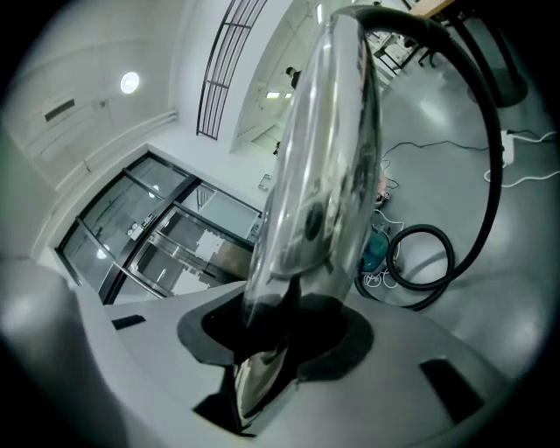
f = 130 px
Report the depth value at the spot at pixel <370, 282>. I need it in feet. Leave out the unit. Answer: 2.5
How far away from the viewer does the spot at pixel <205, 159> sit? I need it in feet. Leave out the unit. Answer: 10.5
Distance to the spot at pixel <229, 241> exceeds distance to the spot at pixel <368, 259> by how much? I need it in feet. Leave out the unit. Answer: 7.0
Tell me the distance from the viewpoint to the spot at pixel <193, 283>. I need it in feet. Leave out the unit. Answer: 6.9
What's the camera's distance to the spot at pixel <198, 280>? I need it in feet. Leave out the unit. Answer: 7.1
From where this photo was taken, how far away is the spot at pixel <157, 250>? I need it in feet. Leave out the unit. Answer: 6.6
